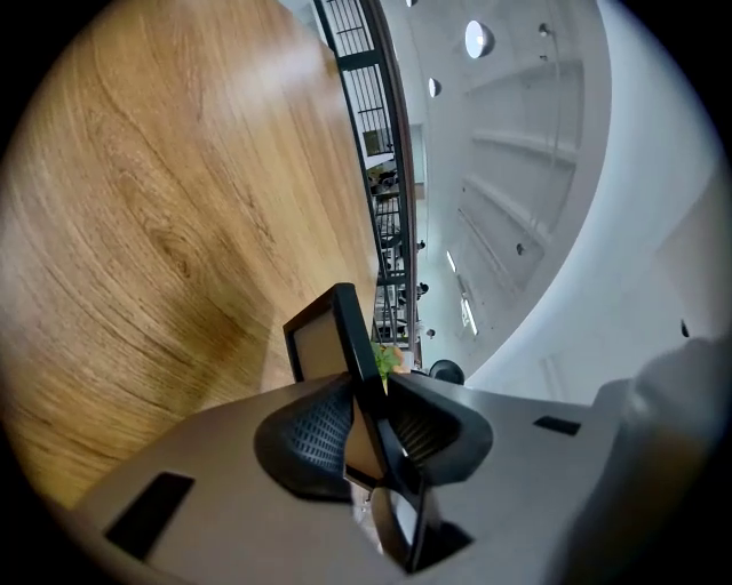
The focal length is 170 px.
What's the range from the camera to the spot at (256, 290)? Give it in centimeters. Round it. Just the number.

15

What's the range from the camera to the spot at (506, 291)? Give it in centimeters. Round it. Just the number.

333

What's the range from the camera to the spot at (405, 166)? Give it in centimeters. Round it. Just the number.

68

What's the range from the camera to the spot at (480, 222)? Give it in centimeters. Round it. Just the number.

408

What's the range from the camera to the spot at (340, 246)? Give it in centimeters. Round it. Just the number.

39

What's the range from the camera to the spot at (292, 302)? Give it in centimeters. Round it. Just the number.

21

